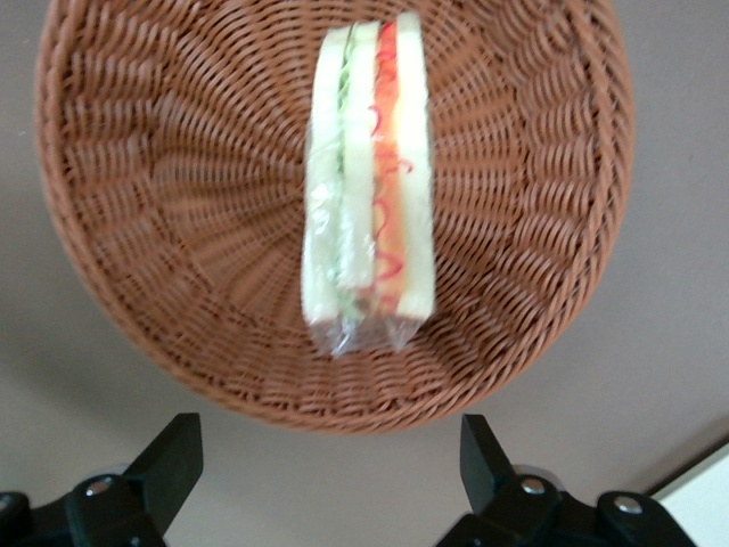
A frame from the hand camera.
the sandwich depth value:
17 cm
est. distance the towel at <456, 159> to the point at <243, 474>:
not in frame
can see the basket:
YES
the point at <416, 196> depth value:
17 cm
